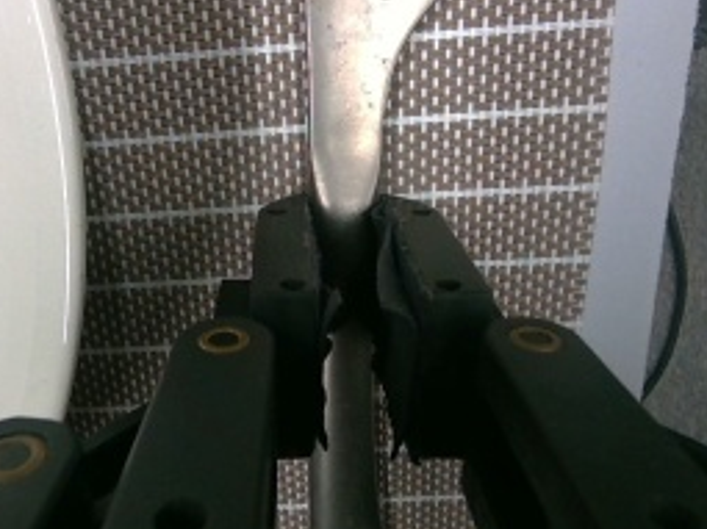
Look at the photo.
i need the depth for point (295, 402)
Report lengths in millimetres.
78 millimetres
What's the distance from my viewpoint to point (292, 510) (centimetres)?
12.6 centimetres
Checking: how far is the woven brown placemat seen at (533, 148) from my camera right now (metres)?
0.104 metres
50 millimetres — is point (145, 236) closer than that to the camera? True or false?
False
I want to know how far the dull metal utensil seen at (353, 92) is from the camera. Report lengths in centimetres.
9.1 centimetres
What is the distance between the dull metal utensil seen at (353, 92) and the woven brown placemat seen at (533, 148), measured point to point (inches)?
1.3 inches
